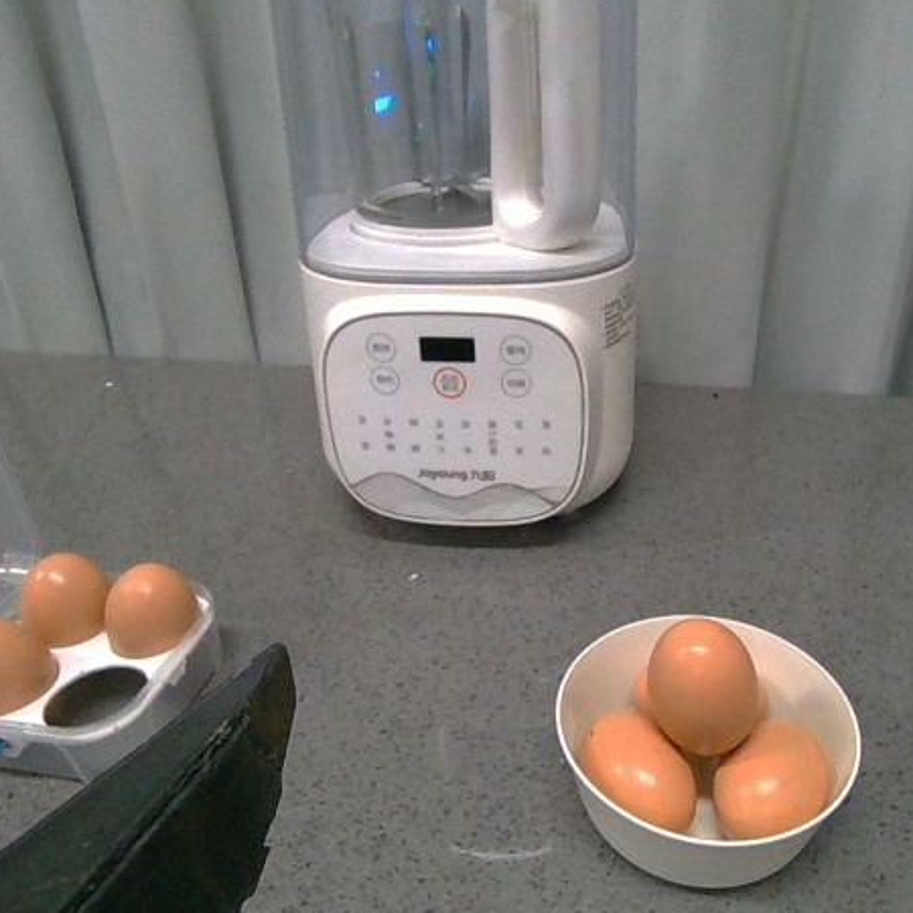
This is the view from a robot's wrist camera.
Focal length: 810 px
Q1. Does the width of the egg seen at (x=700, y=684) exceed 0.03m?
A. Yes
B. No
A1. A

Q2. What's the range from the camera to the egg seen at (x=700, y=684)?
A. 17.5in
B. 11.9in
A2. B

